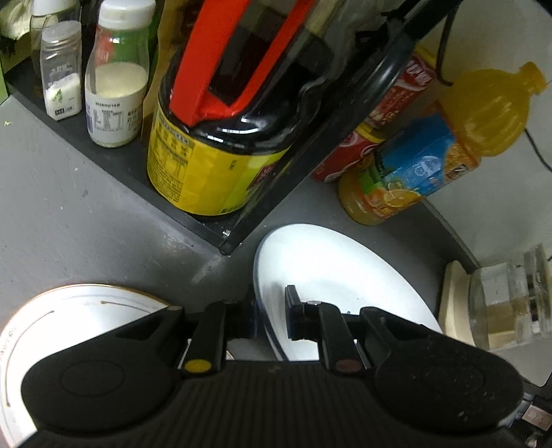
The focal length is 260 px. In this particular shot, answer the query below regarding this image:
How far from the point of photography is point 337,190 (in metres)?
0.316

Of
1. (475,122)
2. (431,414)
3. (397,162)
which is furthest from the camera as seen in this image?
(397,162)

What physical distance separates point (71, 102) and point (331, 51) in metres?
0.233

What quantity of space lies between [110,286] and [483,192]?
1.488ft

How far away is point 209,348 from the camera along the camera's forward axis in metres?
0.067

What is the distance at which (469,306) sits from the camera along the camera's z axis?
0.293 m

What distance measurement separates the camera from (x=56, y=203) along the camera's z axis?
160mm

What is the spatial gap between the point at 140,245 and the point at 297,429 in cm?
18.8

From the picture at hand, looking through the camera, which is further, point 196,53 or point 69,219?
point 69,219

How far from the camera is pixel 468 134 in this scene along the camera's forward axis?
0.168 meters

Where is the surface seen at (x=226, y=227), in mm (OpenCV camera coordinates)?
(-38, 0, 201)

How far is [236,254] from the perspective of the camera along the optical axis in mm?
224

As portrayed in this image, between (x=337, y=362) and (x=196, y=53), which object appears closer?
(x=337, y=362)

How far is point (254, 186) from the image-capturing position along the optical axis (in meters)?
0.180

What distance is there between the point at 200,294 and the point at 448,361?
0.595ft

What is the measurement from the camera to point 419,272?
34.2 centimetres

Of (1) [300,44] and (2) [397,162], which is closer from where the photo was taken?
(1) [300,44]

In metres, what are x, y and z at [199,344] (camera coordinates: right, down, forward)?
(-0.022, 0.035, 0.069)

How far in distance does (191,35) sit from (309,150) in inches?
2.90

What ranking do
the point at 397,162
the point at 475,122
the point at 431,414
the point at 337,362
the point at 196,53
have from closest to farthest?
the point at 431,414
the point at 337,362
the point at 196,53
the point at 475,122
the point at 397,162

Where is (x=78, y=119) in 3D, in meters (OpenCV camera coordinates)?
(-0.193, -0.108, 0.181)

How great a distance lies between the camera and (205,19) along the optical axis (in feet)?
0.247

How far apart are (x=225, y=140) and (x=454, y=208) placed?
374 mm
